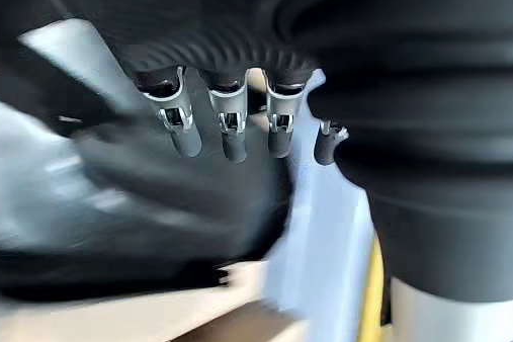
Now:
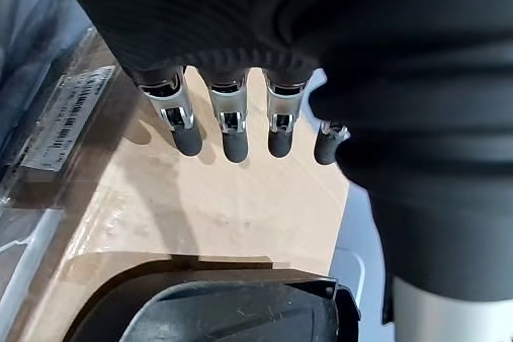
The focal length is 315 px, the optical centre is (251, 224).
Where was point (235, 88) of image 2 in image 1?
on the gripper
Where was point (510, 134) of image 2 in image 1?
on the gripper
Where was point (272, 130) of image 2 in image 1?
on the gripper
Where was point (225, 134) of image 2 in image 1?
on the gripper
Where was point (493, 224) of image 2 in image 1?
on the gripper
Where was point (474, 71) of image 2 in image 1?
on the gripper
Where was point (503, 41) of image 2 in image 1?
on the gripper
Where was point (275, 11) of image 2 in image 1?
on the gripper
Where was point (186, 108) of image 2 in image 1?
on the gripper
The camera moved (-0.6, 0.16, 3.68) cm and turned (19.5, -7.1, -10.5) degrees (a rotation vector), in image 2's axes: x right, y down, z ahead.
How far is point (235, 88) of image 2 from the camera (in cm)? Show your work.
In image 1: it moves with the camera, so can't triangulate
Depth by eye ≈ 14.2 cm
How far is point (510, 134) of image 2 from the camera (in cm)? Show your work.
In image 1: it moves with the camera, so can't triangulate
Depth by eye ≈ 4.8 cm
